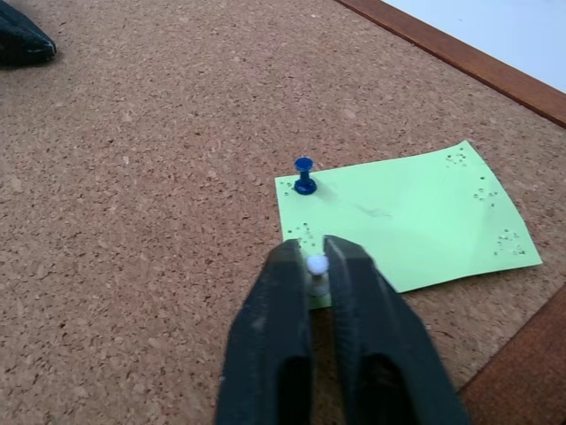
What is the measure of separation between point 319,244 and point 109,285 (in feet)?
0.213

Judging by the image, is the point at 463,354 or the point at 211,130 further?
the point at 211,130

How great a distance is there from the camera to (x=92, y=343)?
0.311 feet

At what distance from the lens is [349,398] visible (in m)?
0.065

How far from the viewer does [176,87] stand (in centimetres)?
15.8

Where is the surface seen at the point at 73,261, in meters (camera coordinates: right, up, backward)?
(-0.064, -0.015, -0.109)

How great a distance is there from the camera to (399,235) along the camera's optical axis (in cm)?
11.1

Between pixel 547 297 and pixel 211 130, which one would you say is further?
pixel 211 130

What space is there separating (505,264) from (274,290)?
2.92 inches

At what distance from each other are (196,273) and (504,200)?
0.103 metres

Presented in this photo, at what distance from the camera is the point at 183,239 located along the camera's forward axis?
0.370 ft

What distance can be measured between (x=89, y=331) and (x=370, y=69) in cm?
15.3

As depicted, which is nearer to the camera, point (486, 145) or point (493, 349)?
point (493, 349)

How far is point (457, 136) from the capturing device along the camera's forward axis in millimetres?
136

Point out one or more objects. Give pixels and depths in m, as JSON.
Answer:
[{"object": "green note", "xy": [401, 218], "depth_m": 0.114}]

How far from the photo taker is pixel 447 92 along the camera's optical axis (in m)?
0.152

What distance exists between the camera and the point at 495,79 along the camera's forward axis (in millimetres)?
153

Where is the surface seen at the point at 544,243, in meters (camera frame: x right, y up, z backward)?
(0.083, -0.010, -0.108)
